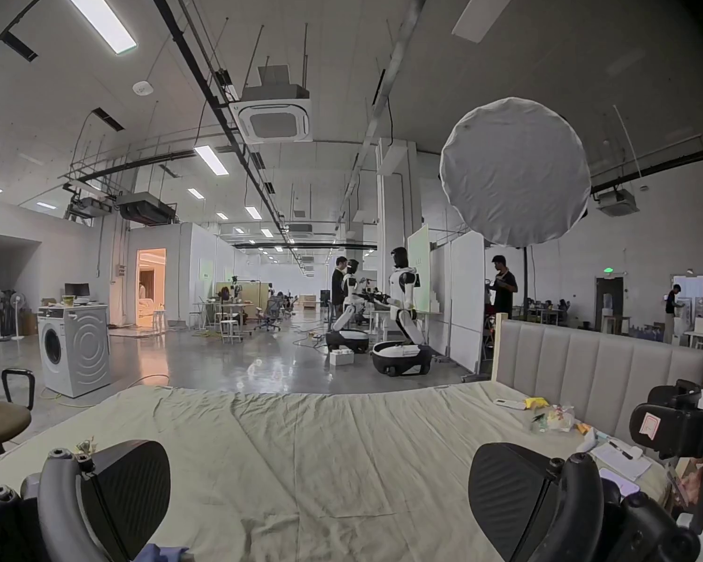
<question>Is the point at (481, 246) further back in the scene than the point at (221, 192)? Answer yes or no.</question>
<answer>no</answer>
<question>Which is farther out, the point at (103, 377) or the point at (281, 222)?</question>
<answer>the point at (281, 222)</answer>
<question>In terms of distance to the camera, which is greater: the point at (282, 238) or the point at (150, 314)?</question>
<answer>the point at (282, 238)</answer>
